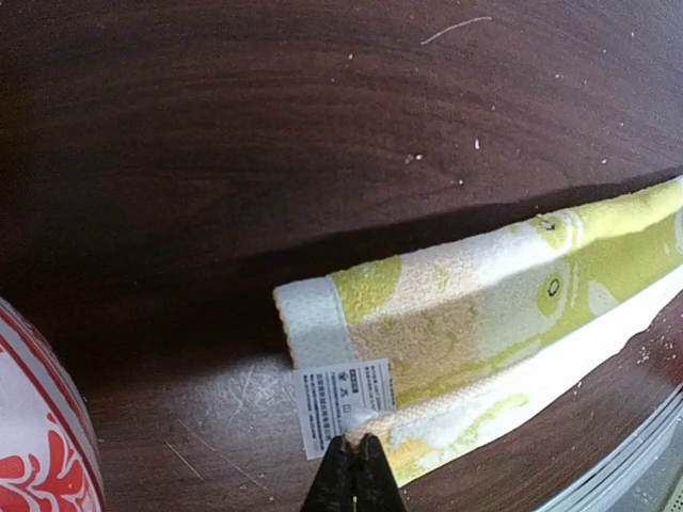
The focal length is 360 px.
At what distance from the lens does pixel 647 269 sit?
202 millimetres

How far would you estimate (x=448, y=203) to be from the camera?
0.15 m

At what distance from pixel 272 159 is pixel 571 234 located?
163mm

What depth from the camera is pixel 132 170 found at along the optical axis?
10.9 centimetres

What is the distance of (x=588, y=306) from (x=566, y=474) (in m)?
0.18

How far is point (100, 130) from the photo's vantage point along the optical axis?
0.10 metres

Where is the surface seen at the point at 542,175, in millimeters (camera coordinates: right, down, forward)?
(106, -51, 175)

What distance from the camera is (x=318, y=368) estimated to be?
5.09 inches

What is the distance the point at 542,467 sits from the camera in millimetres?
223

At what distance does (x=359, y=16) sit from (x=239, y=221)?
0.331 ft

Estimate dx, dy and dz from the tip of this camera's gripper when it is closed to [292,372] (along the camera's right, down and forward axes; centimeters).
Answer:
(-2.5, -1.0, 4.8)

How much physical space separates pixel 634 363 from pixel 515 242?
232mm

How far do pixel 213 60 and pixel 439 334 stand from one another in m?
0.14

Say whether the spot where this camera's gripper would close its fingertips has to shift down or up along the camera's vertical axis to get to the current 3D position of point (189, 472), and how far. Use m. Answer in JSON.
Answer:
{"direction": "down", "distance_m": 0.038}

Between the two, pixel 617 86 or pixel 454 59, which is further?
pixel 617 86

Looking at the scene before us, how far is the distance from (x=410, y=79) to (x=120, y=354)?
16.5 cm

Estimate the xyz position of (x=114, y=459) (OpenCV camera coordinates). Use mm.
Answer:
(-103, 84, 118)

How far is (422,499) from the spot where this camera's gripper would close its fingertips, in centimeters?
12.9

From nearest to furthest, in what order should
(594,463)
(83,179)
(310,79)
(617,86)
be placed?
(83,179)
(310,79)
(617,86)
(594,463)

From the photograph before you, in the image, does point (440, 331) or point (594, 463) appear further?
point (594, 463)

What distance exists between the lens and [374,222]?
0.14m

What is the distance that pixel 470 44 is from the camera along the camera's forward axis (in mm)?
149

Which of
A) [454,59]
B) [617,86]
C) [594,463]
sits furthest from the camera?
[594,463]

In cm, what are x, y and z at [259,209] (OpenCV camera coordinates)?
(-3.3, -2.1, 12.8)

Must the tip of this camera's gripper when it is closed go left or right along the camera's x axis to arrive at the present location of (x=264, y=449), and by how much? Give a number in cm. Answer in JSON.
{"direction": "left", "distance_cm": 3.9}

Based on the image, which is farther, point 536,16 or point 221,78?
point 536,16

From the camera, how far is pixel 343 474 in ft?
0.24
